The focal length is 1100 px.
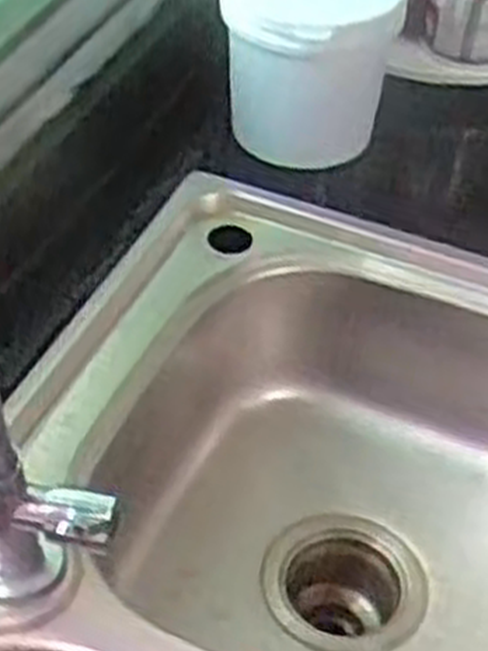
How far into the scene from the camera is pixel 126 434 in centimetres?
77.4

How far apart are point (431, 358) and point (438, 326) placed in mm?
24

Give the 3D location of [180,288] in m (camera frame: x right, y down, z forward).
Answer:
(-0.044, -0.024, 0.754)

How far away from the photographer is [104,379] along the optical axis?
67.5 cm

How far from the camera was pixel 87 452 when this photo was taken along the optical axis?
0.642m

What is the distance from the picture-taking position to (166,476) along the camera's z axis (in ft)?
2.527

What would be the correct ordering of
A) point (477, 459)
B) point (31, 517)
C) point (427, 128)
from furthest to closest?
point (427, 128), point (477, 459), point (31, 517)

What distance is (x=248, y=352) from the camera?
0.827m

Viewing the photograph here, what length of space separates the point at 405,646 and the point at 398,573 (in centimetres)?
6.7

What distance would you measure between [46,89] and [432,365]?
33.9 cm

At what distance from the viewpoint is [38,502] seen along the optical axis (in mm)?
517

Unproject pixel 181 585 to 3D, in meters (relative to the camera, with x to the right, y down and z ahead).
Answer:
(-0.042, 0.174, 0.720)

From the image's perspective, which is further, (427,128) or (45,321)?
(427,128)

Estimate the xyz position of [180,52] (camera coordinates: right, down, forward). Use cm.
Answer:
(-4.6, -19.3, 80.9)

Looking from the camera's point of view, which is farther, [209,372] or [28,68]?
[209,372]

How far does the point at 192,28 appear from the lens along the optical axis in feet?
2.671

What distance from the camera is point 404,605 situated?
0.730 m

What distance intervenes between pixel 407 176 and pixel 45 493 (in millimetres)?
508

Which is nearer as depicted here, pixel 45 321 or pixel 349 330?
pixel 45 321

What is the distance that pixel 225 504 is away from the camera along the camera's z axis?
76.9 cm

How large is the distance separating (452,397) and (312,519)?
14.2 centimetres

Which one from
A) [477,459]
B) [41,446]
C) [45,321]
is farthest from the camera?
[477,459]

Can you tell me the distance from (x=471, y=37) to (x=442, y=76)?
1.41 inches
